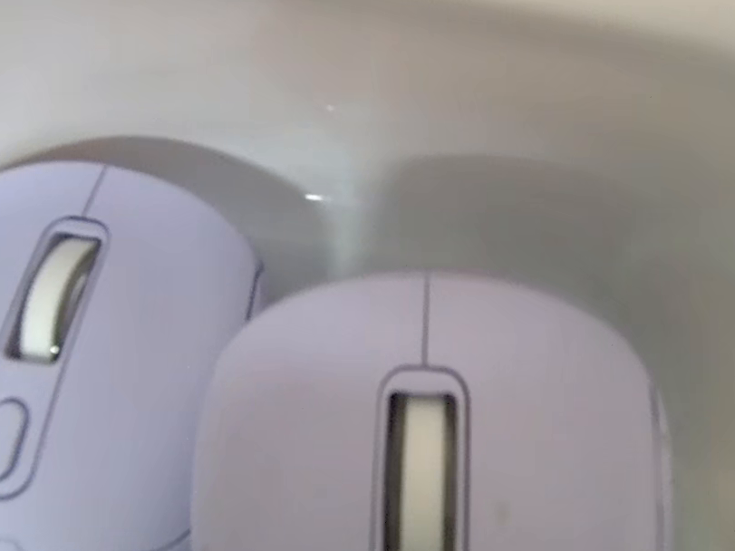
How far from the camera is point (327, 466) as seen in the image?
0.07 m

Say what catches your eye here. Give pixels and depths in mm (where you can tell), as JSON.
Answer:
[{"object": "white storage box", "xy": [595, 122]}, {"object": "lavender mouse", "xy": [423, 543], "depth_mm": 64}]

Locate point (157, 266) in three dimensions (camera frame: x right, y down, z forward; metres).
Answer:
(-0.030, -0.001, 0.091)

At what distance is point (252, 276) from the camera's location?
3.70 inches

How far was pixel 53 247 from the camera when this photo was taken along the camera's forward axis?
0.299 feet

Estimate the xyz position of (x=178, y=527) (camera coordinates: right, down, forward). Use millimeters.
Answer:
(-26, 32, 86)

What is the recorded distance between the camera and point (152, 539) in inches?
3.38

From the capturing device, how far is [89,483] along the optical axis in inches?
3.37

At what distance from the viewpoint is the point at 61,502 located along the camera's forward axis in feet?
0.28

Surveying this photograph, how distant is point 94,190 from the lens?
93mm

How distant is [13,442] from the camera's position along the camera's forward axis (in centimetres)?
8.6

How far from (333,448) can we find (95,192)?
0.05 metres
